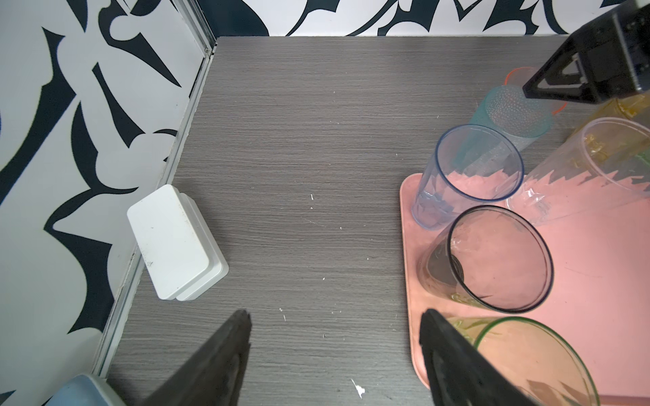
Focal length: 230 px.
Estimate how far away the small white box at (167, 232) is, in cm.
30.4
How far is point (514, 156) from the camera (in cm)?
22.8
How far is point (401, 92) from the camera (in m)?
0.45
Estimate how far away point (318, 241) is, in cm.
34.4
